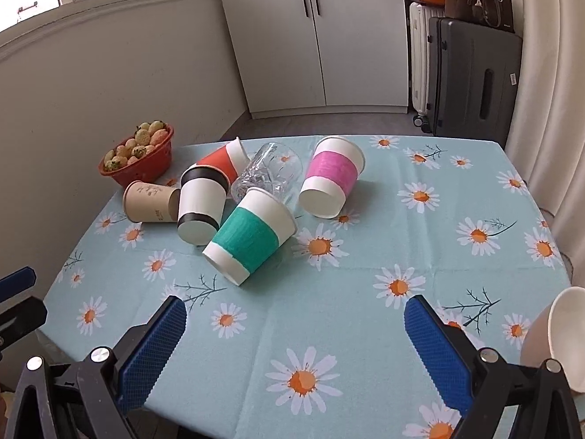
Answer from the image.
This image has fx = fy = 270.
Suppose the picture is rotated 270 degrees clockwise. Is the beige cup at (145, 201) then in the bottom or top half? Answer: bottom
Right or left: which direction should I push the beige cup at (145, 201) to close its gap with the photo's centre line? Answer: right
